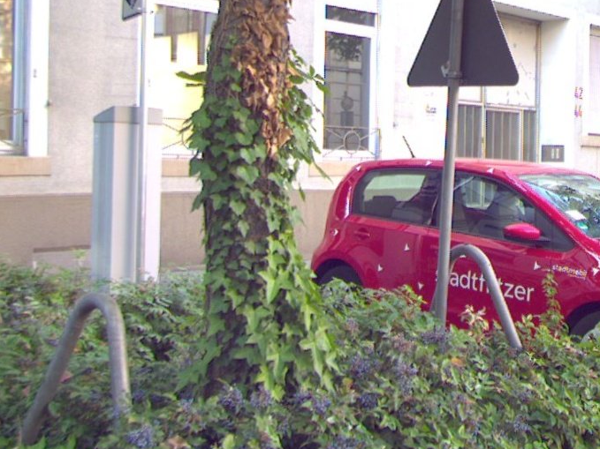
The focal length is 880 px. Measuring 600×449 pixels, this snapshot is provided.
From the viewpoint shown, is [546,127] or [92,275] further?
[546,127]

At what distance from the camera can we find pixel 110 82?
3662 cm

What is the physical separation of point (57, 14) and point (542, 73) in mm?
8992

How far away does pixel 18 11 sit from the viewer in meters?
8.90

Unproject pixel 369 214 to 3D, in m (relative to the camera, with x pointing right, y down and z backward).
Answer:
(0.57, -0.08, -6.98)

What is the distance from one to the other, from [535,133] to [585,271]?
10.3 metres

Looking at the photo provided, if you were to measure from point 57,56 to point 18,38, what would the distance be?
1.33ft

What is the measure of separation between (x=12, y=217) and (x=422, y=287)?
14.1 feet

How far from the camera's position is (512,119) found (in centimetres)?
1549

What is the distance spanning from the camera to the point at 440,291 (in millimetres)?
6373

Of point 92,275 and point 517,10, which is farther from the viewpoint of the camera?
point 517,10

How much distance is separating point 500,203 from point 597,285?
1755mm

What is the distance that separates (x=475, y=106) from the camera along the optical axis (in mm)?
13988

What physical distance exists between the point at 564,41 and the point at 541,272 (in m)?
9.96

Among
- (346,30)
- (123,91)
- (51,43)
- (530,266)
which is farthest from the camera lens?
(123,91)

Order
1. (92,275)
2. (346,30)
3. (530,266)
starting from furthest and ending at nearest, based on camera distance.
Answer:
(346,30), (92,275), (530,266)

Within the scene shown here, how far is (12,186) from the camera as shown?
8.81 metres

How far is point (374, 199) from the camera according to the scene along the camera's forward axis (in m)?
7.07

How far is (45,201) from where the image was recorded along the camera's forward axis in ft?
29.2

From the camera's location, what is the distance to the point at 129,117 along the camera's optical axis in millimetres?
36126

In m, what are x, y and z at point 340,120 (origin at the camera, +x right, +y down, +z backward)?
(0.67, -1.60, -13.93)

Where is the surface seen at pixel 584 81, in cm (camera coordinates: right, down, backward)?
(500, -241, -1480)

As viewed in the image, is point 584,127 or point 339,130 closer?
point 339,130
